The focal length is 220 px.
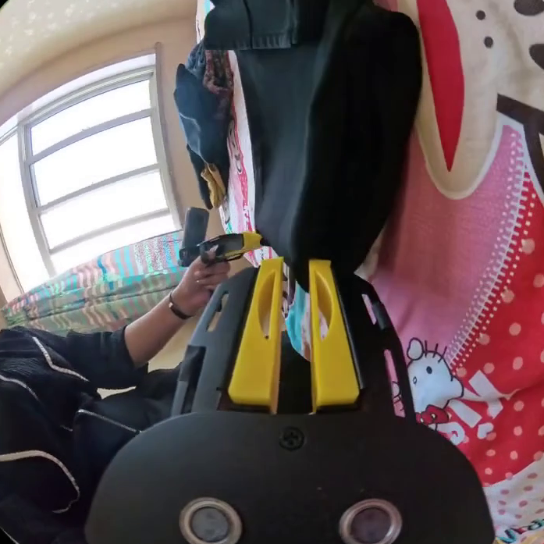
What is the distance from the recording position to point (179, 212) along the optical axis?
54.21 inches

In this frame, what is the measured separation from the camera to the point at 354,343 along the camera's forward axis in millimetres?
72

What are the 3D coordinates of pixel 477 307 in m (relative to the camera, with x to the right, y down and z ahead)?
(0.106, 0.019, 0.081)

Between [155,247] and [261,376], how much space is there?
1.503 meters

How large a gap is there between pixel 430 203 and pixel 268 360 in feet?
0.391

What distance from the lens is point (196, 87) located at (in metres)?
0.368

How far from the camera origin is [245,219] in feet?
1.862

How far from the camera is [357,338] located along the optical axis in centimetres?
7.4

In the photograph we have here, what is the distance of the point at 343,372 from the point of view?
6.4cm

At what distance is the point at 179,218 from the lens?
1.396 metres

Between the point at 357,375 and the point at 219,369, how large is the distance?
0.045 meters

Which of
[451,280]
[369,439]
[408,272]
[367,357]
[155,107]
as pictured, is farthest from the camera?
[155,107]

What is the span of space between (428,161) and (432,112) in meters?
0.029

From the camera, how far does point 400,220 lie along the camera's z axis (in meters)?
0.126

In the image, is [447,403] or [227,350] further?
[447,403]

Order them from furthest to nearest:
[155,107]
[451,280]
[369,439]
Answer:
[155,107], [451,280], [369,439]

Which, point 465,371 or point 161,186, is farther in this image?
point 161,186

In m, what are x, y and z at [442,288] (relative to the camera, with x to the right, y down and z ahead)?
(0.099, 0.010, 0.104)

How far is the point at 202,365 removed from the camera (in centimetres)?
7.2

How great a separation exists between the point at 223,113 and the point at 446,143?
0.503m

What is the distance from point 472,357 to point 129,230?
1847 millimetres

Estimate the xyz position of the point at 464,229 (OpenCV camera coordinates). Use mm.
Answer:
(99, -22, 84)
